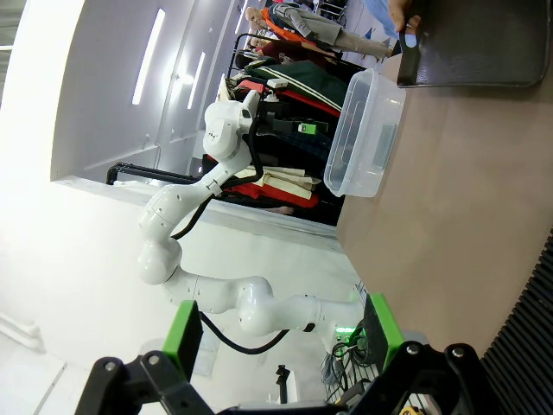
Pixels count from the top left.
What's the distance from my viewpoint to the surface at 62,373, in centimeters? Maybe 224 centimeters.
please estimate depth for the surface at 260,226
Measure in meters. Close to 2.10 meters.
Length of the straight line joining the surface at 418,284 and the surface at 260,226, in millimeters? ~1650 millimeters
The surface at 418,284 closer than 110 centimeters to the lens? yes
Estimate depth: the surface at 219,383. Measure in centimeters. Approximately 237 centimeters.
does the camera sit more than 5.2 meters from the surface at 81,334 no
